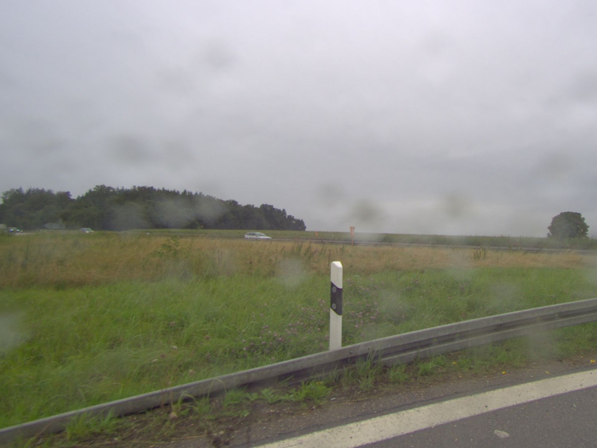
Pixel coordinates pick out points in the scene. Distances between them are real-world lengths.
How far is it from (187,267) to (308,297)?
4521 mm

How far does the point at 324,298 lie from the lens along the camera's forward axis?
706 centimetres

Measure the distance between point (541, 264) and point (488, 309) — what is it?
8.76 meters

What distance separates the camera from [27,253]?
36.7 ft

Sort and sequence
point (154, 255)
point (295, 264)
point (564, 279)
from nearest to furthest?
point (564, 279), point (154, 255), point (295, 264)

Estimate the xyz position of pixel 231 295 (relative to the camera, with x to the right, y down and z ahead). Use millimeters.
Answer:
(-1175, 1223, 7703)

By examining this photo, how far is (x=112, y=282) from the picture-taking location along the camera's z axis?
8.98 metres

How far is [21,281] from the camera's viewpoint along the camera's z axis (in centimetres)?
918

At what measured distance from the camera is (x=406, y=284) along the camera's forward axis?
8.75m

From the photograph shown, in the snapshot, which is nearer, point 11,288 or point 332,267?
point 11,288

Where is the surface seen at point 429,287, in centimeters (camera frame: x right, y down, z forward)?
(277, 128, 868)

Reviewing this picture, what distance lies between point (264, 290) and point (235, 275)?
2304 mm

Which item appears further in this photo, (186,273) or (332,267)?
(332,267)

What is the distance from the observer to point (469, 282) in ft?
29.9

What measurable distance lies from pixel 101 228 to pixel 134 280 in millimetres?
45165

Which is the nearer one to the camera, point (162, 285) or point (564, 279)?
point (162, 285)

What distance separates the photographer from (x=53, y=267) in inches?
417

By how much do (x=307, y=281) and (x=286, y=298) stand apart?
2033mm

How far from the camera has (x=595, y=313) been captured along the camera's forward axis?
18.1ft

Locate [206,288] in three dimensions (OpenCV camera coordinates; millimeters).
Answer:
(-1855, 1251, 8793)

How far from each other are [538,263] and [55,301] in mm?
13909

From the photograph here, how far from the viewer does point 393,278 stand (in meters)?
9.74

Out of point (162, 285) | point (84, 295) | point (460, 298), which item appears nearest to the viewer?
point (460, 298)
